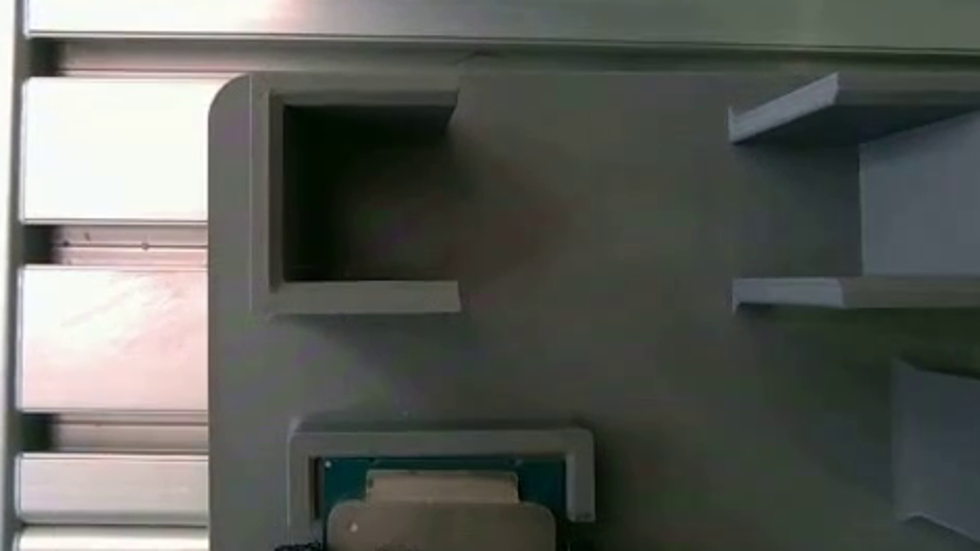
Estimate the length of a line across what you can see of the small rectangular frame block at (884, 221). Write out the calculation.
Actual size ≈ 3.7 cm
Opposite edges: (884, 75), (884, 306)
Apparent size = 306 - 75 = 231 px
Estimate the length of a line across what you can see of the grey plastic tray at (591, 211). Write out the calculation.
Actual size ≈ 14.0 cm
Opposite edges: (211, 404), (891, 404)
Apparent size = 891 - 211 = 680 px
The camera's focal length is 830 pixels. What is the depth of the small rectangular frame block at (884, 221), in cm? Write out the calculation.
Depth = focal length · actual size / apparent size = 830 · 3.7 / 231 = 13.3 cm
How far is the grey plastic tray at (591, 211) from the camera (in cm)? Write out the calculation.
Depth = focal length · actual size / apparent size = 830 · 14.0 / 680 = 17.1 cm
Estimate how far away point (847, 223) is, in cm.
17.1
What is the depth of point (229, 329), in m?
0.17
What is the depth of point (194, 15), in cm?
17.7
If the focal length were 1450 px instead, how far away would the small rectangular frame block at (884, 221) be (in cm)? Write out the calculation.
Depth = focal length · actual size / apparent size = 1450 · 3.7 / 231 = 23.2 cm
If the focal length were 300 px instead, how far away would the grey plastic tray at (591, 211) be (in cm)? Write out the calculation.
Depth = focal length · actual size / apparent size = 300 · 14.0 / 680 = 6.2 cm
